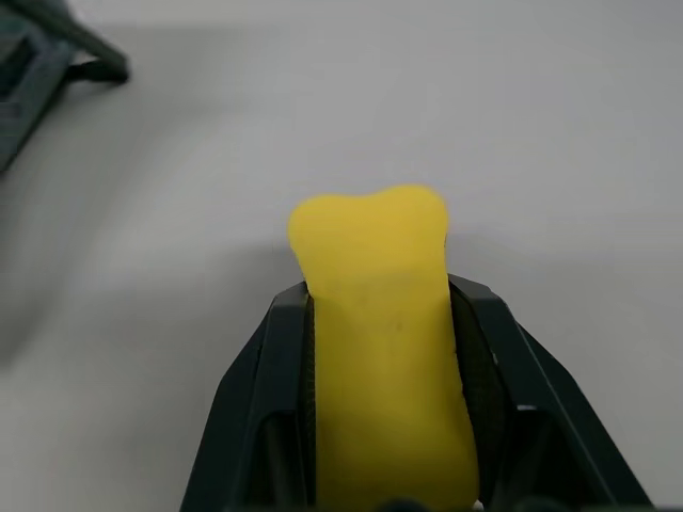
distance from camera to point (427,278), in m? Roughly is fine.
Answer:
around 0.09 meters
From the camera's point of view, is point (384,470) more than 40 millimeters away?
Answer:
yep
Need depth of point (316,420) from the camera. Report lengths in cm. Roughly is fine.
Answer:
around 8 centimeters
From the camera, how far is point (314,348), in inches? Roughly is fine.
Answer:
around 3 inches
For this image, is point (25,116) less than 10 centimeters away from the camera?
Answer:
nope
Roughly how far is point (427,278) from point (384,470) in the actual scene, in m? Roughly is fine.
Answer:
around 0.04 meters
